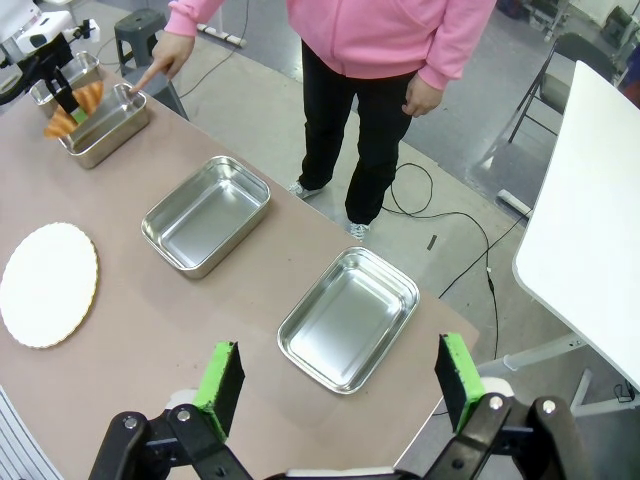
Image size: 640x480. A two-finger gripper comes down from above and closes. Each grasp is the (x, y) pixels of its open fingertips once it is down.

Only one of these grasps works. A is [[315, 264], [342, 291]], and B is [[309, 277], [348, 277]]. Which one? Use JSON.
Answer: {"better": "A", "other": "off_balance"}

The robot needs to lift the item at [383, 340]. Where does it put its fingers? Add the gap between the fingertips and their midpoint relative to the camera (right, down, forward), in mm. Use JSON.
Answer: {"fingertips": [[373, 337], [399, 349]], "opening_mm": 41, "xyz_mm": [92, 133, 484]}

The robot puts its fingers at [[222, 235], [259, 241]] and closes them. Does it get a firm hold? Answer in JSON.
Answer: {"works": true}

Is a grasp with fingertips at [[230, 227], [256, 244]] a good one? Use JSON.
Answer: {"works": true}

